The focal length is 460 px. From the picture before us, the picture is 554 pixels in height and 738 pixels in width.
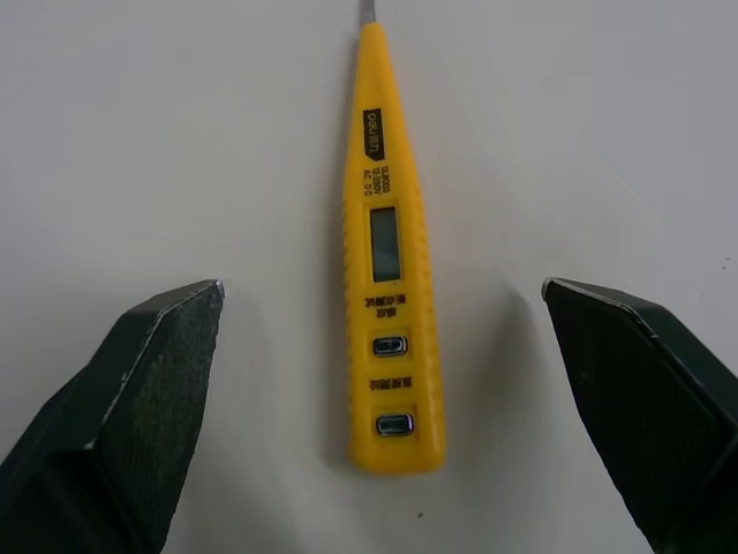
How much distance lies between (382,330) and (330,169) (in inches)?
1.74

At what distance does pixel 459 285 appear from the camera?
105mm

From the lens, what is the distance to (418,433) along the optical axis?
8.3cm

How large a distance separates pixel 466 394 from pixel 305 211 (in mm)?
56

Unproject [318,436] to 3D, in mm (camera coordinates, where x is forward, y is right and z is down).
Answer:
(96, -11, 35)

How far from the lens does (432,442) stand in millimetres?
83

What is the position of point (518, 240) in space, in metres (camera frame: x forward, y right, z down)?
(0.107, 0.035, -0.008)

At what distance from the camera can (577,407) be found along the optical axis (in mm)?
95

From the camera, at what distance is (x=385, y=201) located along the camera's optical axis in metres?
0.097

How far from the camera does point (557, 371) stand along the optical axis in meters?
0.098

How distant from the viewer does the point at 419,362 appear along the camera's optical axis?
87 millimetres

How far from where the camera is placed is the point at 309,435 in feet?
0.314

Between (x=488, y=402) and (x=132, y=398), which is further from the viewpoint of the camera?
(x=488, y=402)

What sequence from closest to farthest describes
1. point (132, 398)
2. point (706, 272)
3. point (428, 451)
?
point (132, 398) < point (428, 451) < point (706, 272)

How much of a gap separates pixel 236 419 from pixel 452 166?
76 mm

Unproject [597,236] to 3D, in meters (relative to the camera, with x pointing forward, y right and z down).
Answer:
(0.109, 0.055, -0.009)

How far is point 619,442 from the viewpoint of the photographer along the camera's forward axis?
7.2cm

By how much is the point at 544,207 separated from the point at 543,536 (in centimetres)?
7.2

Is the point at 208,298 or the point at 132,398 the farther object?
the point at 208,298

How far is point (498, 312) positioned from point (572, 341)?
0.019 meters

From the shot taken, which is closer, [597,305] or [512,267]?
[597,305]

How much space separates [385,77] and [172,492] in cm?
9.6

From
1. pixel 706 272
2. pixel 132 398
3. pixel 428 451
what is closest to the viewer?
pixel 132 398
